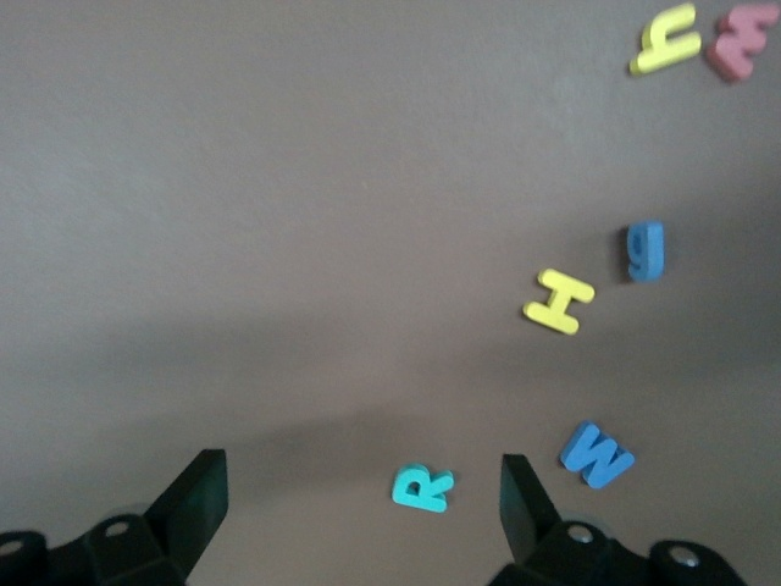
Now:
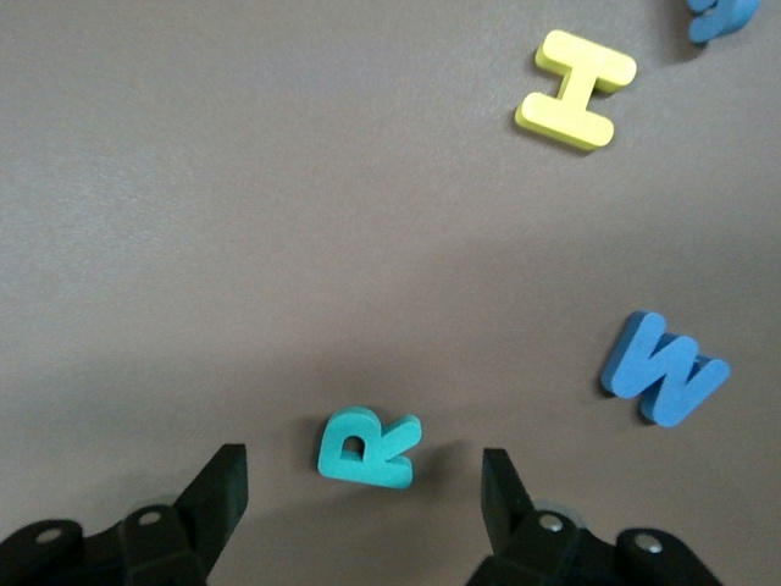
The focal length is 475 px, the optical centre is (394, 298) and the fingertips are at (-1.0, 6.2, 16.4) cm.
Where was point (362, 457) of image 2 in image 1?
[418, 493]
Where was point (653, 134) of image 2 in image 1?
[602, 327]
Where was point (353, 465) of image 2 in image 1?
[413, 497]
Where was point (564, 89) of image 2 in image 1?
[551, 302]
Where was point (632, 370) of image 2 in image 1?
[578, 455]
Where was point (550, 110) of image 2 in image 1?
[543, 313]
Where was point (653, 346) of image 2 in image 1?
[591, 442]
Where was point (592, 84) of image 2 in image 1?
[568, 300]
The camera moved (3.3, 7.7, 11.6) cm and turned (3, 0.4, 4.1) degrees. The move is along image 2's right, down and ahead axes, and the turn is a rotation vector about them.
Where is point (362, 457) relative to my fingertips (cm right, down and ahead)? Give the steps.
Same point in image 1: (418, 493)
Lens distortion: small
Without the rotation = (418, 493) rotated by (-3, -0.4, -4.1) degrees = (430, 520)
Shift in x = 430 − 362 = 68 px
Pixels from centre = 430 − 394 = 36 px
Depth = (focal length × move right − pixels from centre × move ahead) ÷ shift = (475 × 3.3 − 36 × 11.6) ÷ 68 = (1567.5 − 417.6) ÷ 68 = 1149.9 ÷ 68 = 16.9 cm
Right of the camera = (x − centre x) × depth ÷ focal length = (362 − 394) × 16.9 ÷ 475 = -1.1 cm
Down from the camera = (y − centre y) × depth ÷ focal length = (457 − 298) × 16.9 ÷ 475 = 5.7 cm
From the fingertips = (right, down, depth) − fingertips = (-1.1, 5.7, 16.9) − (-1.0, 6.2, 16.4) = (-0.1, -0.5, 0.5) cm
If I closed now, would that point be between the fingertips? maybe
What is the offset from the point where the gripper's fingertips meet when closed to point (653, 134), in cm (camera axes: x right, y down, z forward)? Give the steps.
Same point in image 1: (602, 327)
Lens distortion: small
Without the rotation = (602, 327) rotated by (-3, -0.4, -4.1) degrees = (601, 337)
Shift in y = 337 − 134 = 203 px
Pixels from centre = 337 − 298 = 39 px
Depth = (focal length × move down − pixels from centre × move ahead) ÷ shift = (475 × 7.7 − 39 × 11.6) ÷ 203 = (3657.5 − 452.4) ÷ 203 = 3205.1 ÷ 203 = 15.8 cm
Right of the camera = (x − centre x) × depth ÷ focal length = (653 − 394) × 15.8 ÷ 475 = 8.6 cm
Down from the camera = (y − centre y) × depth ÷ focal length = (134 − 298) × 15.8 ÷ 475 = -5.5 cm
From the fingertips = (right, down, depth) − fingertips = (8.6, -5.5, 15.8) − (-1.0, 6.2, 16.4) = (9.6, -11.7, -0.6) cm
If I closed now, would that point be between the fingertips? no
